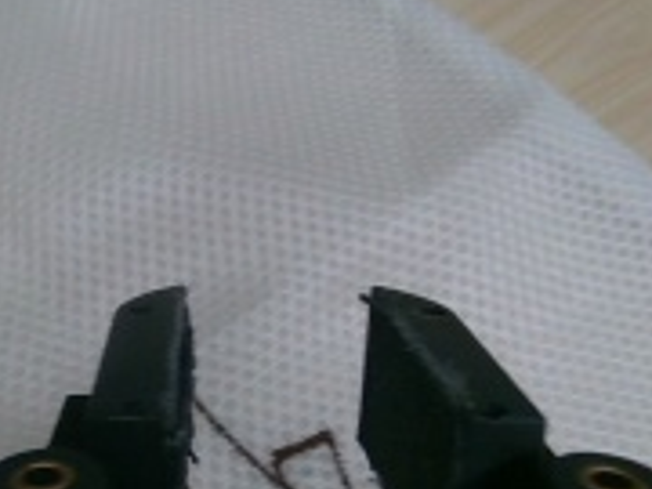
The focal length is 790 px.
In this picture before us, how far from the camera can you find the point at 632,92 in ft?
0.839

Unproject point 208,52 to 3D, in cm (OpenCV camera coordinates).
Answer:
(-3.6, -5.7, 23.6)

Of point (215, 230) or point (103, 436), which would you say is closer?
point (103, 436)

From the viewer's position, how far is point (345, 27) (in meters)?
0.252

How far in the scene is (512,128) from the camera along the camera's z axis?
0.776 ft

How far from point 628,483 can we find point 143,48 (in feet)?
0.640

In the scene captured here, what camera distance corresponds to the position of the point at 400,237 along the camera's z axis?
209mm

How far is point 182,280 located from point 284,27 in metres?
0.096

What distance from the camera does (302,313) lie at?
0.191 m

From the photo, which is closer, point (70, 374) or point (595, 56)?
point (70, 374)

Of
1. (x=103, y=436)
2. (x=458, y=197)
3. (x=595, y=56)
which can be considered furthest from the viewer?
(x=595, y=56)

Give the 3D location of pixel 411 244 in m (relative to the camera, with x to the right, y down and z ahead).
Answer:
(0.021, 0.000, 0.209)

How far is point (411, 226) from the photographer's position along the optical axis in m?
0.212

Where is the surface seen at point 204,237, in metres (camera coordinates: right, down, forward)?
(-0.031, -0.002, 0.199)

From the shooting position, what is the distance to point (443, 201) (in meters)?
0.219

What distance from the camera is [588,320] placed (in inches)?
8.00

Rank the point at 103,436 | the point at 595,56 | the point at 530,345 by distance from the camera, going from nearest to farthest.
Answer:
the point at 103,436 < the point at 530,345 < the point at 595,56

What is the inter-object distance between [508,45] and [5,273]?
0.167m

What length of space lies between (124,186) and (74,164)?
15 mm

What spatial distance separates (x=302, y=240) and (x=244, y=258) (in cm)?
1.6

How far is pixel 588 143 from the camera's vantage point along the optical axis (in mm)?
229

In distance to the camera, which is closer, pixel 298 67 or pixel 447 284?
pixel 447 284

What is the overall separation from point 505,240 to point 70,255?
0.367ft
